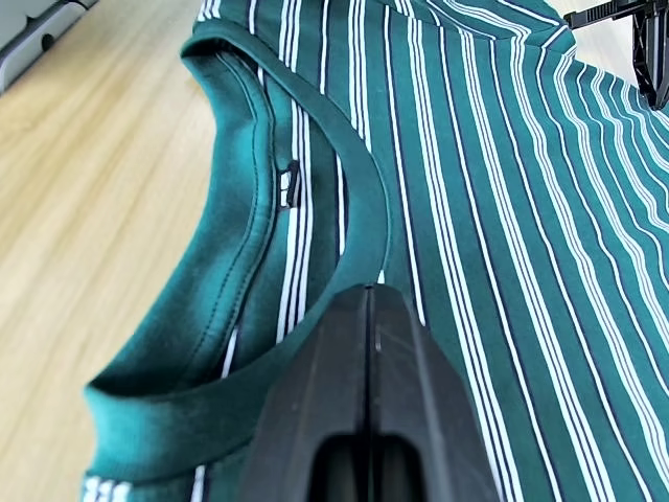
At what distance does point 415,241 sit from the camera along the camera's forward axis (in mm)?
129

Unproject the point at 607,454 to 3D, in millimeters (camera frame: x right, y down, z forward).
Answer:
(94, 65, 110)

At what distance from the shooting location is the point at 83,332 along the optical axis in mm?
93

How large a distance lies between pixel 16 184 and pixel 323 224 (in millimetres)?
106

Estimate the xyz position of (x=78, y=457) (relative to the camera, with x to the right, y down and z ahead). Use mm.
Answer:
(-65, 46, 77)

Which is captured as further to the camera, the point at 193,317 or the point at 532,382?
the point at 532,382

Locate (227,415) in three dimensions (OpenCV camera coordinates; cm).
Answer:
(-2.6, 3.3, 7.2)

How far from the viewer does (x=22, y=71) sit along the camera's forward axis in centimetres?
12.9

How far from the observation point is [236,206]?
0.100m

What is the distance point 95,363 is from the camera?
9.0 cm

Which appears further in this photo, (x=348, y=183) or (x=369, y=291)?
(x=348, y=183)

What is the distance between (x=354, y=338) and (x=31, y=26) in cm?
18.4

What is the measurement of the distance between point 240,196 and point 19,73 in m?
0.120

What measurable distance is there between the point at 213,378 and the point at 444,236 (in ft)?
0.338

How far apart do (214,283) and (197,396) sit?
2.9 cm

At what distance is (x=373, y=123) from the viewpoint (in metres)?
0.155

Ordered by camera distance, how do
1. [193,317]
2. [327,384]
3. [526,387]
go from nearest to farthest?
[327,384] → [193,317] → [526,387]

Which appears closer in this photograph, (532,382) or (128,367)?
(128,367)

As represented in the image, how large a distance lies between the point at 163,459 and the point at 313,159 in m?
0.104

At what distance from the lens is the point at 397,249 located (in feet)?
0.406

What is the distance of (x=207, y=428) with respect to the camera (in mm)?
70

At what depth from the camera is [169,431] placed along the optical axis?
6.8 centimetres

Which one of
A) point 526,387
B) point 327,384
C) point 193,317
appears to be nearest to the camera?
point 327,384
